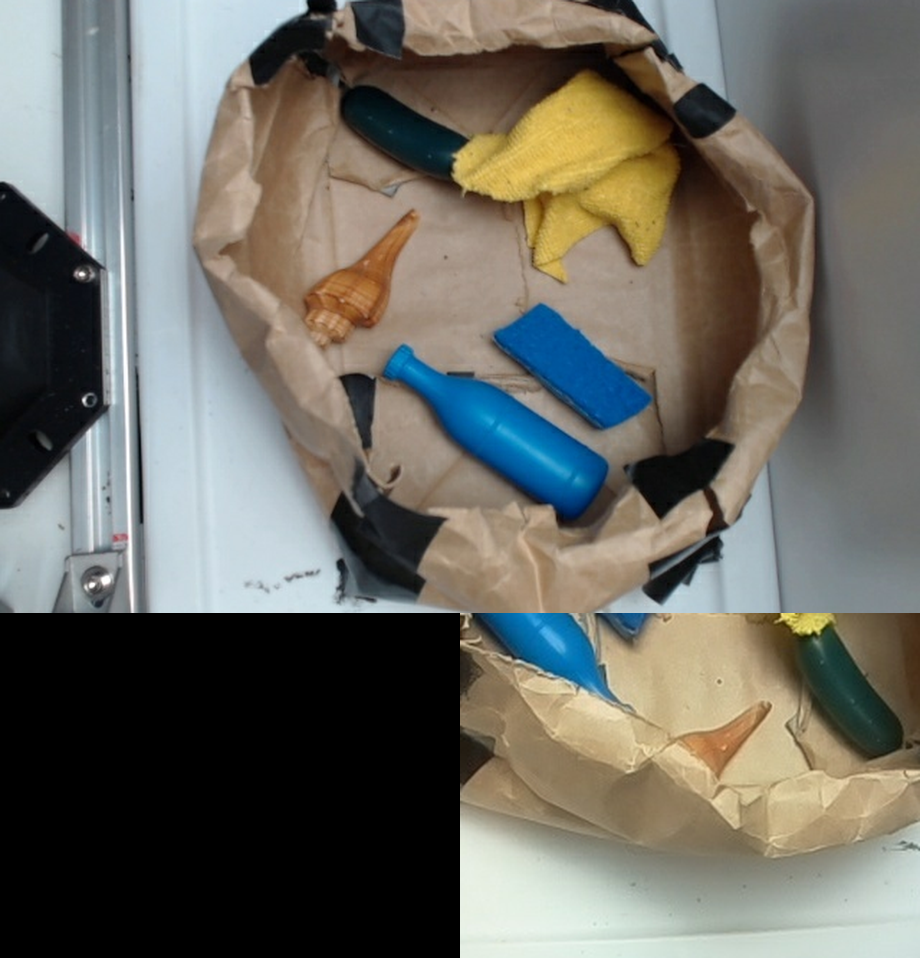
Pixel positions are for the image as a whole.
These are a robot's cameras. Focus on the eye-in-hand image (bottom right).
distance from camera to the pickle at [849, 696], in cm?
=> 29.5 cm or so.
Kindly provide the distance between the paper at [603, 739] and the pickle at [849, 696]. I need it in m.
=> About 0.153 m.
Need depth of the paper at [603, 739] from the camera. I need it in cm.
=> 18.5 cm or so.
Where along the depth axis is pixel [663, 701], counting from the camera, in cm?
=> Approximately 31.0 cm.
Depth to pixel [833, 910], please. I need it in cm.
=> Depth: 30.4 cm.
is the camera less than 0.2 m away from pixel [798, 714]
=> No.
